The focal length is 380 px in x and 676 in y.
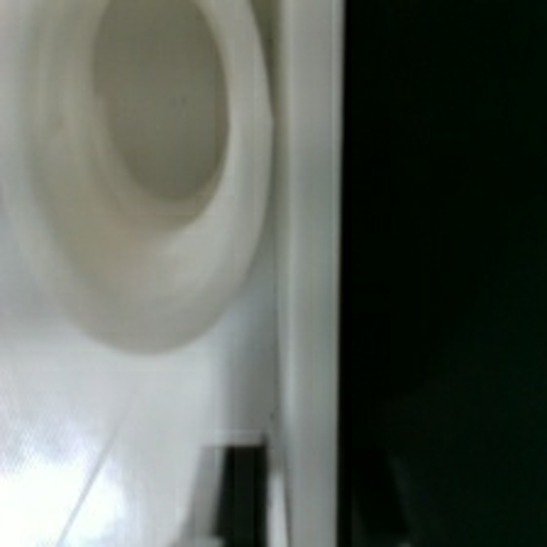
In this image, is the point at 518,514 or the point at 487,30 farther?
the point at 518,514

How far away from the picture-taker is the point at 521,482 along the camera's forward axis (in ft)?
0.35

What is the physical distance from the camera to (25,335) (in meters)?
0.08

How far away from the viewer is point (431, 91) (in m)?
0.08

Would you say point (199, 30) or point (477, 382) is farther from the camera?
point (477, 382)

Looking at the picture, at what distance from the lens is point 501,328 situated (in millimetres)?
95

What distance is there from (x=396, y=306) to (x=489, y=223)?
0.076 ft

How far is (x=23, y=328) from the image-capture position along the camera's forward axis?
3.15 inches

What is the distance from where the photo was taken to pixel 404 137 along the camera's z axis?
0.271ft

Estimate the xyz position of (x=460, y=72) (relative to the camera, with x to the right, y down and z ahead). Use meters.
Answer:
(0.038, -0.023, 0.081)

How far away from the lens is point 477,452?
0.10 meters

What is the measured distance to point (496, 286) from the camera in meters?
0.09

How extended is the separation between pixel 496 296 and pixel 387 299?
0.089ft

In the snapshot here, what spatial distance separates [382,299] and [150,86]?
5.7 cm

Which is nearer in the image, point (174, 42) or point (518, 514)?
point (174, 42)

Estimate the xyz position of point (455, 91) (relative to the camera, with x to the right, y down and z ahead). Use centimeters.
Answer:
(3.7, -2.1, 8.1)

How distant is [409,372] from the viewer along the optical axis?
3.72 inches

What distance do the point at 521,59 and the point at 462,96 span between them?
0.01m

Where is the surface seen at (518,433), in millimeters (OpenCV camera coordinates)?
(64, 24, 102)

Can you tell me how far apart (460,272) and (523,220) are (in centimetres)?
1.6
